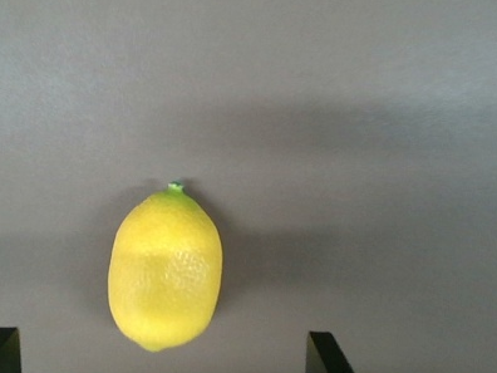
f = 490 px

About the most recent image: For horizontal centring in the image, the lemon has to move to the right.
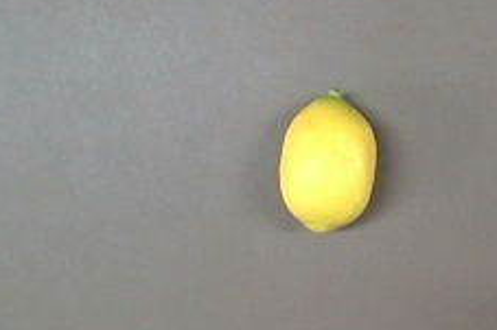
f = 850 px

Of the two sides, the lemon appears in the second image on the right.
